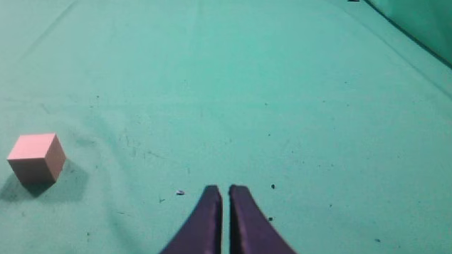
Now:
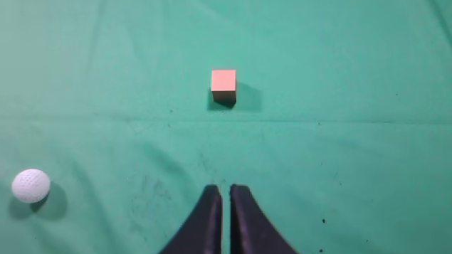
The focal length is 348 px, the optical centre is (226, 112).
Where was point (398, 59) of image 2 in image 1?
[344, 60]
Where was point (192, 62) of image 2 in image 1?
[131, 62]
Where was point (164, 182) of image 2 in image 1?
[70, 155]
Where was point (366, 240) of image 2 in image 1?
[329, 204]
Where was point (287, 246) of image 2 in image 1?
on the gripper
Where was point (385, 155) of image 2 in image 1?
[341, 127]
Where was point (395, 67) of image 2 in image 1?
[341, 65]
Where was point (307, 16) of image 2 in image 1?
[253, 34]
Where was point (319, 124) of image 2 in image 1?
[267, 104]
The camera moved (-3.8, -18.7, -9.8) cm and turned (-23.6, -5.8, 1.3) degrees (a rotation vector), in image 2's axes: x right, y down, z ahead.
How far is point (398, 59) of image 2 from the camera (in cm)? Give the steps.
Same point in image 1: (344, 60)
Lens distortion: small
Without the rotation = (344, 60) rotated by (23.6, 5.8, -1.3) degrees = (407, -117)
Shift in y = -117 − 59 = -176 px
Pixels from centre = -117 − 112 = -229 px
Depth = (focal length × move down − pixels from centre × move ahead) / shift = (348 × (-18.7) − (-229) × (-9.8)) / (-176) = (-6507.6 − 2244.2) / (-176) = -8751.8 / (-176) = 49.7 cm
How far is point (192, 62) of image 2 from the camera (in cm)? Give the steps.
Same point in image 1: (131, 62)
Lens distortion: small
Without the rotation = (131, 62) rotated by (23.6, 5.8, -1.3) degrees = (153, -98)
Shift in y = -98 − 62 = -160 px
Pixels from centre = -98 − 112 = -210 px
Depth = (focal length × move down − pixels from centre × move ahead) / shift = (348 × (-18.7) − (-210) × (-9.8)) / (-160) = (-6507.6 − 2058) / (-160) = -8565.6 / (-160) = 53.5 cm
